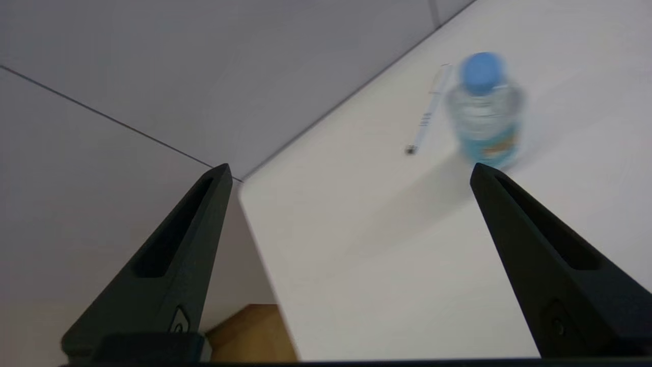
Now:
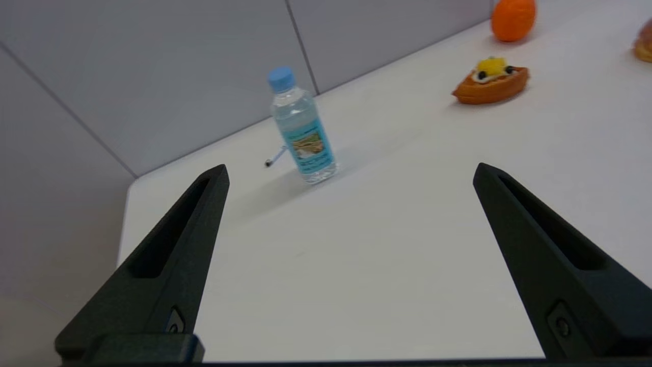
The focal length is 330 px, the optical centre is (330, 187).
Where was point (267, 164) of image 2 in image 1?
[409, 151]
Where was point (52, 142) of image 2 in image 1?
[154, 174]
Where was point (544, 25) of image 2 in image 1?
out of view
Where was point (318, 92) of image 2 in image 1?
[438, 26]
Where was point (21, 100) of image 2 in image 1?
[114, 145]
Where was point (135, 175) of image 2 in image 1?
[238, 179]
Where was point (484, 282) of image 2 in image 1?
out of view
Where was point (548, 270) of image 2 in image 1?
on the gripper
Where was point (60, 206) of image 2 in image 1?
hidden
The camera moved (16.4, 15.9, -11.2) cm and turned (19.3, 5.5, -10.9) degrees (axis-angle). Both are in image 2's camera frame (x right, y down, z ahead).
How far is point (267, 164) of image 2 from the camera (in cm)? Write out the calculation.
Match in image 1: (409, 151)
Lens distortion: small
Corrected for the turn = (409, 151) rotated by (-19.3, -5.5, 10.9) degrees = (372, 276)
Shift in y = 276 - 164 = 112 px
Pixels from centre = 276 - 187 = 89 px
Depth = (focal length × move down - pixels from centre × move ahead) / shift = (330 × 15.9 - 89 × (-11.2)) / 112 = (5247 - (-996.8)) / 112 = 6243.8 / 112 = 55.7 cm
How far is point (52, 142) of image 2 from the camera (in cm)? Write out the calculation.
Match in image 1: (154, 174)
Lens distortion: small
Corrected for the turn = (154, 174) rotated by (-19.3, -5.5, 10.9) degrees = (100, 250)
Shift in y = 250 - 142 = 108 px
Pixels from centre = 250 - 187 = 63 px
Depth = (focal length × move down - pixels from centre × move ahead) / shift = (330 × 15.9 - 63 × (-11.2)) / 108 = (5247 - (-705.6)) / 108 = 5952.6 / 108 = 55.1 cm
